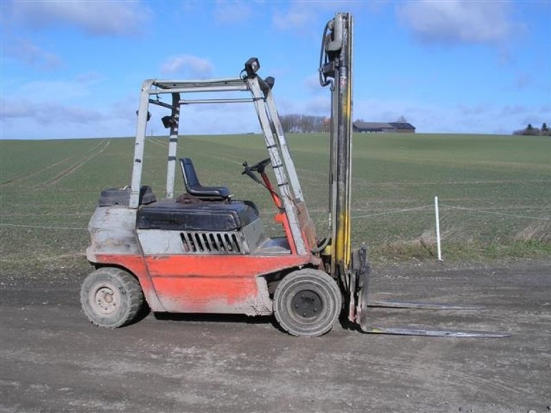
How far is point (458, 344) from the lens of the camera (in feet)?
17.2

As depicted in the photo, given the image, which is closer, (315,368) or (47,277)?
(315,368)

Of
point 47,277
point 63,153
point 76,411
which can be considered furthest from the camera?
point 63,153

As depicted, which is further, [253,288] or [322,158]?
[322,158]

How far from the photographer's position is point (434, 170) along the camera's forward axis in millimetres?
39375

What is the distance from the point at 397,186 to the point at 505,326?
21.9m

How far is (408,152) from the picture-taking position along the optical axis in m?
68.6

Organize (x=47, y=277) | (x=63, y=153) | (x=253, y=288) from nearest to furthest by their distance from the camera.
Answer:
(x=253, y=288) < (x=47, y=277) < (x=63, y=153)

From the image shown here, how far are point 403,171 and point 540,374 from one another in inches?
1355

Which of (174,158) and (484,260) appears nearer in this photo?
(174,158)

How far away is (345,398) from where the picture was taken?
13.5 feet

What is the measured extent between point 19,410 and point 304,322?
8.68 feet

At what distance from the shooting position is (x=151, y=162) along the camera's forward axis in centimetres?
4388

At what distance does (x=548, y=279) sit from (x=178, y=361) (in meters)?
5.46

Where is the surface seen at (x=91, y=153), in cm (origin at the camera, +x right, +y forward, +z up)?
(-2150, 6506, 623)

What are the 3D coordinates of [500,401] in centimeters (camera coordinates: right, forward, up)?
(163, 404, -142)

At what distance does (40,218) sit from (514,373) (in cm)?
1448

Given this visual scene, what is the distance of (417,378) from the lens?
4.48m

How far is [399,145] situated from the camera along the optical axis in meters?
78.3

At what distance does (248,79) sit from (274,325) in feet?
8.44

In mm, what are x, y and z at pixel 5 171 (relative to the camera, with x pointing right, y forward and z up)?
(-19758, 40750, 2592)

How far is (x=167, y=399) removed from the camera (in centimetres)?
420

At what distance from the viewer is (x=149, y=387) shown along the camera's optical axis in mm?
4414
